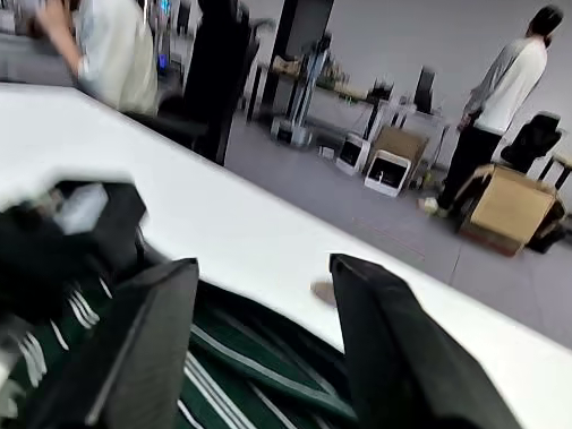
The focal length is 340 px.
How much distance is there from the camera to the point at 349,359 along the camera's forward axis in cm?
8.3

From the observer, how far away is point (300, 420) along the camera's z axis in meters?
0.21

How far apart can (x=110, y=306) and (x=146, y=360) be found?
0.01 metres

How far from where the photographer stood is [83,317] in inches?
8.76

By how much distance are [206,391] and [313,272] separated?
18.5 centimetres

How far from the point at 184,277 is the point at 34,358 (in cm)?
17.0

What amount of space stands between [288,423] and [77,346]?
0.19 metres

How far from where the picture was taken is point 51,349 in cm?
19.8

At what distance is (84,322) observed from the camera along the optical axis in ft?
0.72

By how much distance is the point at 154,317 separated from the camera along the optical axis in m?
0.07

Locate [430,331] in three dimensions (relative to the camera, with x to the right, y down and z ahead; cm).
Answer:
(2.7, 2.2, 6.4)

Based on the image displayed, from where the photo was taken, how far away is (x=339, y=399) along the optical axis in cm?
22.8

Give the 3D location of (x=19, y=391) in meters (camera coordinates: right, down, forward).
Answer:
(-0.143, 0.095, 0.177)

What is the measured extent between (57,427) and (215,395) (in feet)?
0.61

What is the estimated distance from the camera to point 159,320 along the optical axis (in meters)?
0.07

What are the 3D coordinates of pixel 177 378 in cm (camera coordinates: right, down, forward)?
(-2.6, 3.9, 7.9)

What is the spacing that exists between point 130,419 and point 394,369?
0.153 feet

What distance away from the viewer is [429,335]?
6.3 centimetres
